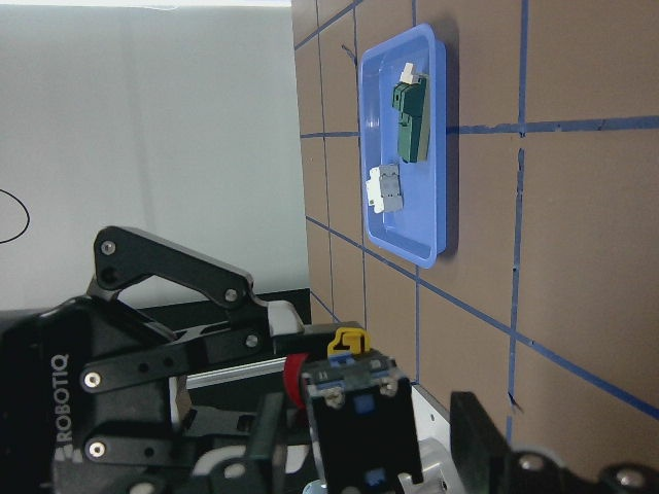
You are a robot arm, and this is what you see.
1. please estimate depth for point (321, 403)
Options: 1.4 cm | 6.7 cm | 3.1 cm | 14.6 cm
14.6 cm
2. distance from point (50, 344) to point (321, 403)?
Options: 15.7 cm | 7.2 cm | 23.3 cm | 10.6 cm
10.6 cm
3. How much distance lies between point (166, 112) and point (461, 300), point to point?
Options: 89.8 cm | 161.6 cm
161.6 cm
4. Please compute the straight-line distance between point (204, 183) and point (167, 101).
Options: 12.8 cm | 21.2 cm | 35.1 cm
35.1 cm
